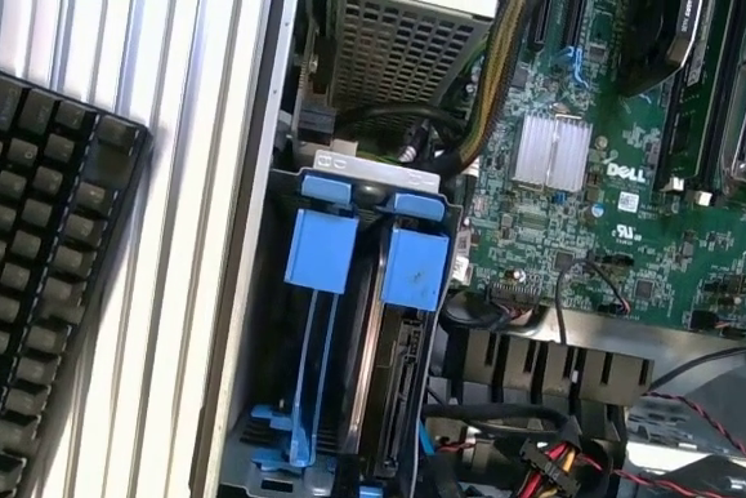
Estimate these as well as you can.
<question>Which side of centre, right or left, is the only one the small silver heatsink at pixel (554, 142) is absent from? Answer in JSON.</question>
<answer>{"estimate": "left"}</answer>
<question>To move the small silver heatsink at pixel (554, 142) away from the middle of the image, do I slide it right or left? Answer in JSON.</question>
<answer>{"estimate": "right"}</answer>
